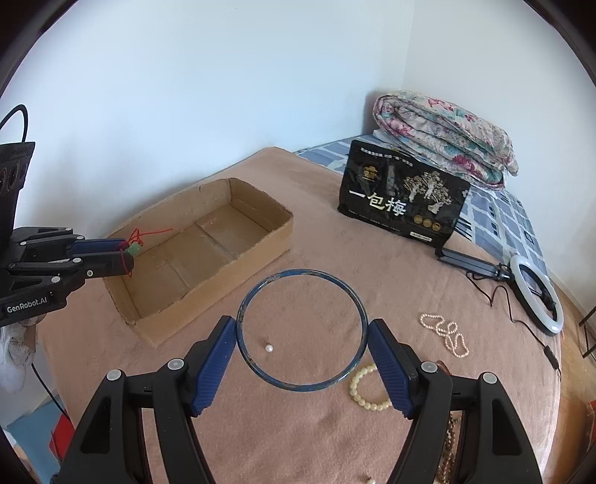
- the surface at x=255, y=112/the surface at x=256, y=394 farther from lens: The surface at x=255, y=112.
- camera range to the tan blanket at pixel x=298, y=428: 18.5 centimetres.
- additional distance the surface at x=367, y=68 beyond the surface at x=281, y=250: 39.3 centimetres.
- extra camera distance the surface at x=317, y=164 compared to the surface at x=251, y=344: 33.8 centimetres.
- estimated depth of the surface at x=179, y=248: 33.0 centimetres.
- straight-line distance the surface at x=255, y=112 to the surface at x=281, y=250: 42.1 centimetres.
